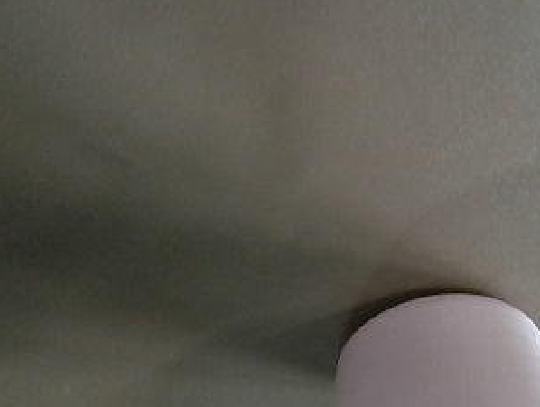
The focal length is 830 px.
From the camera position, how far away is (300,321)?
0.723ft

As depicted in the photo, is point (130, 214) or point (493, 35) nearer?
point (493, 35)

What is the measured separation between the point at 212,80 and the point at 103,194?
0.039 meters

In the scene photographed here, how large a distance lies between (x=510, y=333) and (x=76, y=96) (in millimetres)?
116

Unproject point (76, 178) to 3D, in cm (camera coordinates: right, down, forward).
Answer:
(-4.0, -0.5, 18.2)

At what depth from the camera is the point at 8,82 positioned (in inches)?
6.47

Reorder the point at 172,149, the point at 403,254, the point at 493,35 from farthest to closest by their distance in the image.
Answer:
the point at 403,254
the point at 172,149
the point at 493,35

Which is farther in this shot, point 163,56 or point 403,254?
point 403,254

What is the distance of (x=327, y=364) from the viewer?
235 mm

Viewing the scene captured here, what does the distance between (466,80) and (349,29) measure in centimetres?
2.7

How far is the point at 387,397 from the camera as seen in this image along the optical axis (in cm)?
19.3

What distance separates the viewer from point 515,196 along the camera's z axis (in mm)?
188

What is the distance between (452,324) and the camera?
20.2cm

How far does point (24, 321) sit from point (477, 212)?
115 millimetres

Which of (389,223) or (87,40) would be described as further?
(389,223)

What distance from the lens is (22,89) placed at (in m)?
0.166

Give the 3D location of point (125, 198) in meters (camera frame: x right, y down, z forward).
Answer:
(-0.031, -0.001, 0.187)

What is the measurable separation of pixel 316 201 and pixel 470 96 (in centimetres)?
4.3

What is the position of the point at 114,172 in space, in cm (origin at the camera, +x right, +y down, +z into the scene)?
(-3.2, -0.6, 18.2)

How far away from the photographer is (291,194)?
0.612 feet

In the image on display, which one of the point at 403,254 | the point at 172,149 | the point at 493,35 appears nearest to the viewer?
the point at 493,35

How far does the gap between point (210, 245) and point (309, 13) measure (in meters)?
0.067

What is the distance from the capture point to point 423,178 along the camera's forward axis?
183mm
